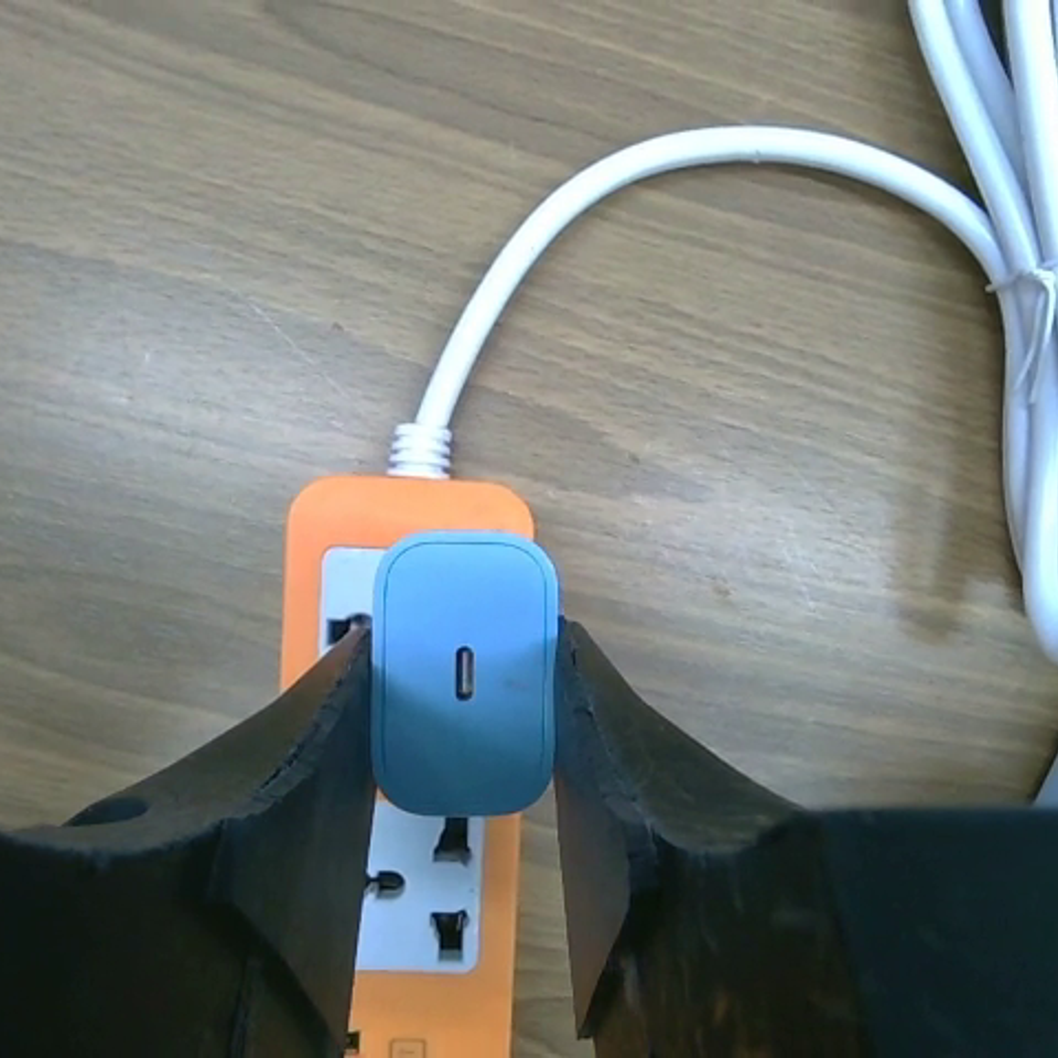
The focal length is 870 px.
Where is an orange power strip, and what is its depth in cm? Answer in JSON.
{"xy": [408, 1015], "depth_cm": 17.2}
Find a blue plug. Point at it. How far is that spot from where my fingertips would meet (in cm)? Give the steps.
Where the fingertips would meet: at (467, 648), depth ≈ 14.9 cm
Blue plug: at (466, 600), depth ≈ 12.9 cm
Ahead = object depth − fingertip depth = 12.9 − 14.9 = -2.0 cm
Right of the fingertips ≈ 0.0 cm
Down from the fingertips ≈ -1.0 cm
Straight-line distance = √(ahead² + right² + down²) = √((-2.0)² + 0.0² + (-1.0)²) = 2.2 cm
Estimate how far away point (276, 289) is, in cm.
19.8
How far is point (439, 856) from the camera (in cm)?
17.1
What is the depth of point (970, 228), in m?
0.191
